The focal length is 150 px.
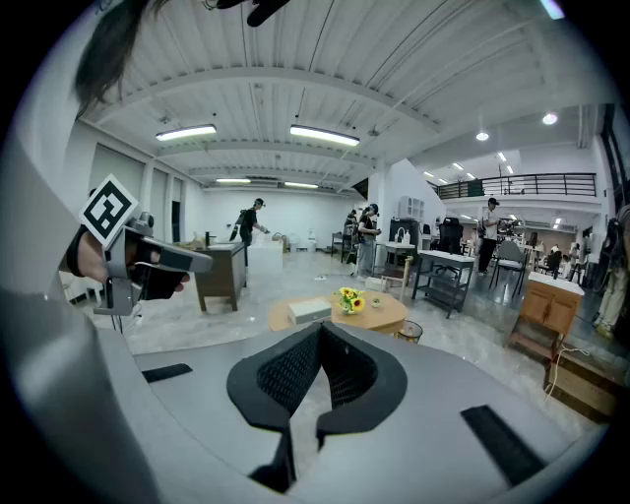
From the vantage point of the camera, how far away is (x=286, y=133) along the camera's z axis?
2504mm

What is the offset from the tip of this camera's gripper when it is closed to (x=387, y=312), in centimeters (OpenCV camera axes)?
(46.5, 38.4, 85.8)

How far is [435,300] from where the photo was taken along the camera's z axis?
194.7 cm

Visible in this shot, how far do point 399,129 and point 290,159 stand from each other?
288.3 cm

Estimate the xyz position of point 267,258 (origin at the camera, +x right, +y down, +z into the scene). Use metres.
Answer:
(-1.176, 0.153, 3.027)

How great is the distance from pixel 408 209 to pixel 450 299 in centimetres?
330.3

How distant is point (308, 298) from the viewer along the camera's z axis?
1.135 meters

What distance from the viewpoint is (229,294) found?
1.541 meters

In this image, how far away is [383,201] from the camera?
3.202 metres

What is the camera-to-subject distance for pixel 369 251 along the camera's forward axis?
2.752m

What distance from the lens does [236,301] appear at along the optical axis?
1.593 m

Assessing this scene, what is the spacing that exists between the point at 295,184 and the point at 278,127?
110.84 inches

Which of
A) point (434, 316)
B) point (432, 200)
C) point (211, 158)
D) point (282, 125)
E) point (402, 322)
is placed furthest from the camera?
point (432, 200)

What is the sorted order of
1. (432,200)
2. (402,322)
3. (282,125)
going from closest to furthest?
(402,322), (282,125), (432,200)

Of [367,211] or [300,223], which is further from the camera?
[300,223]

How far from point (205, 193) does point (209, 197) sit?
0.824 ft

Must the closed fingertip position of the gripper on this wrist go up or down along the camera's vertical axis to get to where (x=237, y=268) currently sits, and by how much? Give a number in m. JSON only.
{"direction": "down", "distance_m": 0.170}

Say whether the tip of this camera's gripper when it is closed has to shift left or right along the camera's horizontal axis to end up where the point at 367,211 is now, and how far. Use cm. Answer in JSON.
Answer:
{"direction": "right", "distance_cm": 86.2}

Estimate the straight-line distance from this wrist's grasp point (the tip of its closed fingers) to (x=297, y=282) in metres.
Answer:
2.750

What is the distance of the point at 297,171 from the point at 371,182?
243.9cm

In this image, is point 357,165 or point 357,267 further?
point 357,165

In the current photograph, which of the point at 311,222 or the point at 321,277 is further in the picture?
the point at 311,222

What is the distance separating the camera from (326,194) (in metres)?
5.809

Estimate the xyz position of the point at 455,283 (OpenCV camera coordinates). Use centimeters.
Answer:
(193.2, 46.5, 171.8)

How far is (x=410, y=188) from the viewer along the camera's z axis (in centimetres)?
431.0

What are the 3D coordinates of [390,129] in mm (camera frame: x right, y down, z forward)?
(1222, -2212, 2108)

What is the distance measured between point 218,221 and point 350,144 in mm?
5433
